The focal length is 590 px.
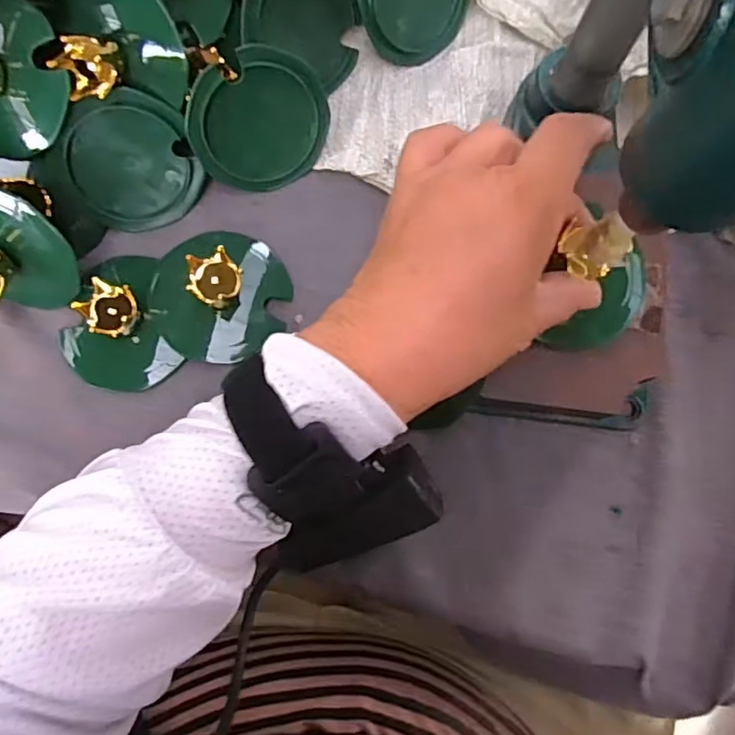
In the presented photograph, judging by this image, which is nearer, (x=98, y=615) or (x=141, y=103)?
(x=98, y=615)

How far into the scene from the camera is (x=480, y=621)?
30.8cm

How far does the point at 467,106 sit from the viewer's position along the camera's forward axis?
0.343 meters

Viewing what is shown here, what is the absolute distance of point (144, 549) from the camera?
20.2cm

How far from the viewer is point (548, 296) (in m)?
0.245

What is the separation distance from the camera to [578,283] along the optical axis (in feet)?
0.861

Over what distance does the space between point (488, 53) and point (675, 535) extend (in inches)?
11.49

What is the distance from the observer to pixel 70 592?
20.0cm

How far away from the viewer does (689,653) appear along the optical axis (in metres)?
0.301

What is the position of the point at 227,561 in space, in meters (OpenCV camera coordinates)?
(-0.052, 0.072, 0.221)

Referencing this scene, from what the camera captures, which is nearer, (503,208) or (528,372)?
(503,208)

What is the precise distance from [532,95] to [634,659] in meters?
0.297

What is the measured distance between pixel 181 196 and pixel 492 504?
0.794ft

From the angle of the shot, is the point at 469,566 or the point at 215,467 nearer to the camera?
the point at 215,467

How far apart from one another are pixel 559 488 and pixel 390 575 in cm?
10.0

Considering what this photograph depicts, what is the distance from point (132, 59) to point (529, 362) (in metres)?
0.250

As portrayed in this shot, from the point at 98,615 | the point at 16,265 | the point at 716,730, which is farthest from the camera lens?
the point at 716,730

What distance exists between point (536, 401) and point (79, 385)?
9.46 inches

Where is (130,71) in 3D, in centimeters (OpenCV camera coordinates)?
(-11.8, -14.8, 28.8)

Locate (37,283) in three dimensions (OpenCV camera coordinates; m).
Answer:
(-0.172, -0.044, 0.302)

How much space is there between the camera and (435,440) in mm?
322

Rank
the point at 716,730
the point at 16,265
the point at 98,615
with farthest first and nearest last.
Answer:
the point at 716,730 → the point at 16,265 → the point at 98,615

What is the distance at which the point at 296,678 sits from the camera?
31.4 cm
